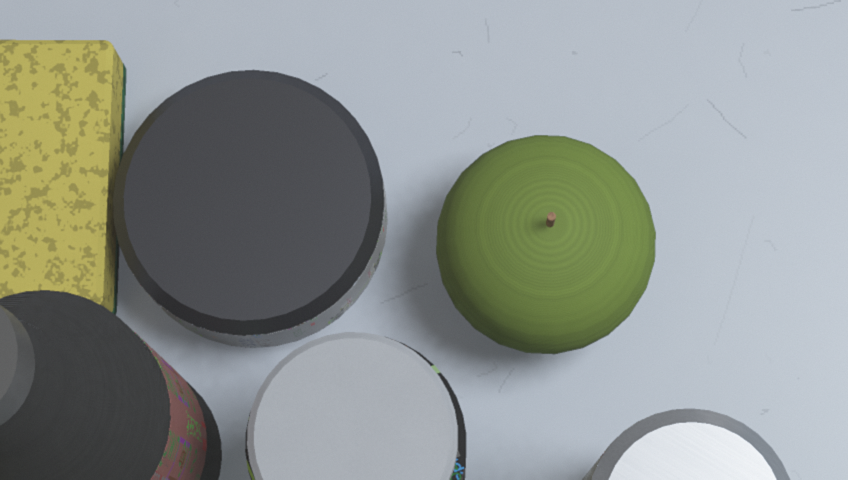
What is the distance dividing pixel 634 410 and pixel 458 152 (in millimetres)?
102

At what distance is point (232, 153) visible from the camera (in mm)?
615

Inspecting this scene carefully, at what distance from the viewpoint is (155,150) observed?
61.5 centimetres

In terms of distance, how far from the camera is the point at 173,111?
61.8 cm

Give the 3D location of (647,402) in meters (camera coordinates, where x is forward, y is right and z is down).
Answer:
(0.632, 0.072, 0.052)

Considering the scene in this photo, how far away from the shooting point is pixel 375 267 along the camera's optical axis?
63.3cm

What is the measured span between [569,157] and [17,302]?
7.20 inches

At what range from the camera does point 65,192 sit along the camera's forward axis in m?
0.62

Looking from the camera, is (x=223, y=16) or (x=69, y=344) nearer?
(x=69, y=344)

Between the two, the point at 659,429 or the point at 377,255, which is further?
the point at 377,255

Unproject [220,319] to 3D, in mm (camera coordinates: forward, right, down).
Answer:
(605, -62, 24)

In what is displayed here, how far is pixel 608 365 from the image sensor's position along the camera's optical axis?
24.99 inches

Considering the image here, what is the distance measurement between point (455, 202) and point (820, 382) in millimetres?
135

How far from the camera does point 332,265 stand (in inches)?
23.90

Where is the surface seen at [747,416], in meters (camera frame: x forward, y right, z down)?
(0.631, 0.104, 0.056)

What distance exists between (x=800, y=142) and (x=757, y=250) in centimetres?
3.9

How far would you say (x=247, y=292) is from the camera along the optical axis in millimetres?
606

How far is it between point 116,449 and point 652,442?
0.13 meters

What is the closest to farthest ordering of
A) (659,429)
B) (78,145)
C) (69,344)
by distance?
(69,344), (659,429), (78,145)

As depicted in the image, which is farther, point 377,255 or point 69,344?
point 377,255

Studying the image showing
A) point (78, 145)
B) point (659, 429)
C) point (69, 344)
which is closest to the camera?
point (69, 344)

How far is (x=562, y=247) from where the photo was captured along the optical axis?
22.82 inches

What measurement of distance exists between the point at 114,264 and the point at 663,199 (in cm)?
18.0
